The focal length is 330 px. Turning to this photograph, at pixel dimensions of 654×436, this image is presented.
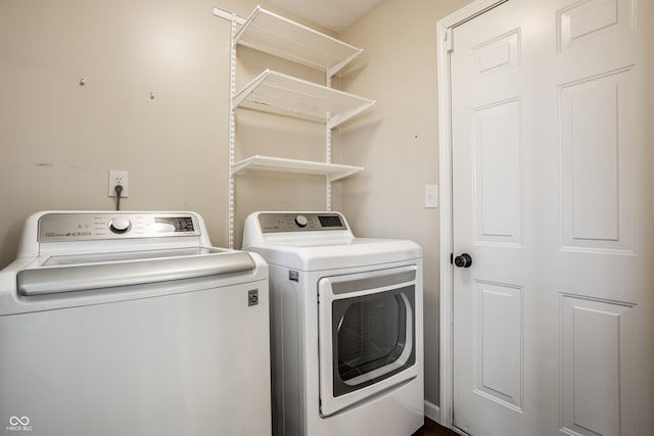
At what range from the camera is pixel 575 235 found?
1.25 metres

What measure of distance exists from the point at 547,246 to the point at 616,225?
23 centimetres

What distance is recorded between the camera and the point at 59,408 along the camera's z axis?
2.66 feet

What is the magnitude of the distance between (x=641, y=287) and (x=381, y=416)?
1072mm

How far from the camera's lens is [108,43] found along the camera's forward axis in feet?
5.06

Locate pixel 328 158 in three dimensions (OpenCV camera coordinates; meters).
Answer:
(0.01, -0.42, 2.32)

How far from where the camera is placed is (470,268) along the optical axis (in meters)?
1.60

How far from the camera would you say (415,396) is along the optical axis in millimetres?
1554

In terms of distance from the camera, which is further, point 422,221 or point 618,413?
point 422,221

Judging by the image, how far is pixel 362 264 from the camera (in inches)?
53.1

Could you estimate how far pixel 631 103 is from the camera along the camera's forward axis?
3.69ft

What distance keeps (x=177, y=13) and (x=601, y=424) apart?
2.59 m

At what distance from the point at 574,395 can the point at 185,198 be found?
6.30ft

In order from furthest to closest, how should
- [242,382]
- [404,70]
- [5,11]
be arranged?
1. [404,70]
2. [5,11]
3. [242,382]

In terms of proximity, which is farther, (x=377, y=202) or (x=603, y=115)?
(x=377, y=202)

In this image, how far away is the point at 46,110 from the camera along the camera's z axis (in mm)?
1411

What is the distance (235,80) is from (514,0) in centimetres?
143

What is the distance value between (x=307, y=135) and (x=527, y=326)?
1644mm

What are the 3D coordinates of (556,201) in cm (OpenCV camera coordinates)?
(90, -6, 130)

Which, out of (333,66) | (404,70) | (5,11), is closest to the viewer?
(5,11)

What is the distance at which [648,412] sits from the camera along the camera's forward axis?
1.09 metres

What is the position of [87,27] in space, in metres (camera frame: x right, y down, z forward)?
(-1.09, -0.87, 1.49)

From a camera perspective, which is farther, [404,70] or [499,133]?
[404,70]
